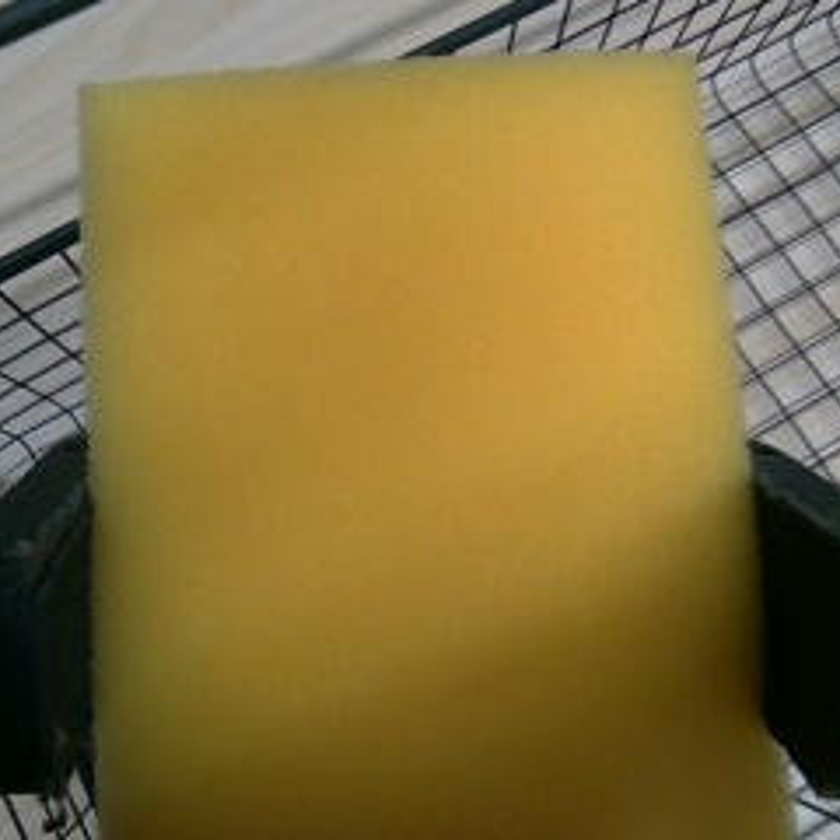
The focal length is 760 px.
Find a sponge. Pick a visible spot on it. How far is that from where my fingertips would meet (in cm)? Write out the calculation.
Where the fingertips would meet: pixel (404, 470), depth ≈ 11.4 cm
Sponge: pixel (404, 435), depth ≈ 7.7 cm
Forward = object depth − fingertip depth = 7.7 − 11.4 = -3.7 cm
Right of the fingertips ≈ -0.3 cm
Down from the fingertips ≈ -0.6 cm
Straight-line distance = √(forward² + right² + down²) = √((-3.7)² + (-0.3)² + (-0.6)²) = 3.8 cm
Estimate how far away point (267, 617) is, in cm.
7.5
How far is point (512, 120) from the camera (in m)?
0.08
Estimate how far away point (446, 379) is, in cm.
7.7
